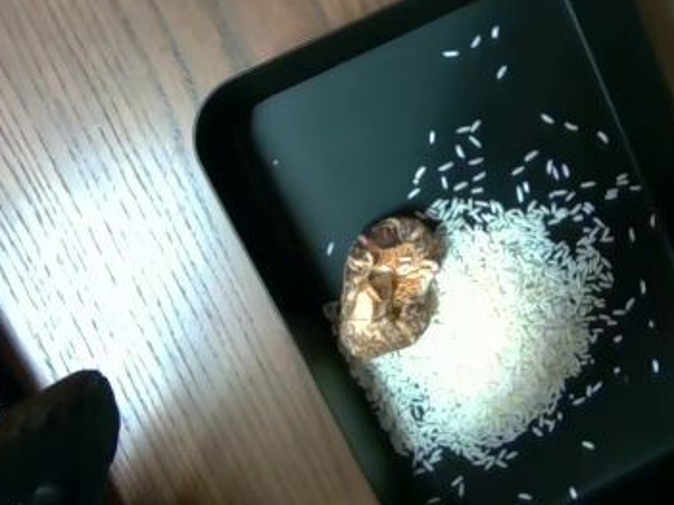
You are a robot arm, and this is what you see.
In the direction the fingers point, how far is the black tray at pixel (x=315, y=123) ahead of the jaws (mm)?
196 mm

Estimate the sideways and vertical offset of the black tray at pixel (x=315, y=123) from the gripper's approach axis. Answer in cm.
left 4.3 cm; down 3.0 cm

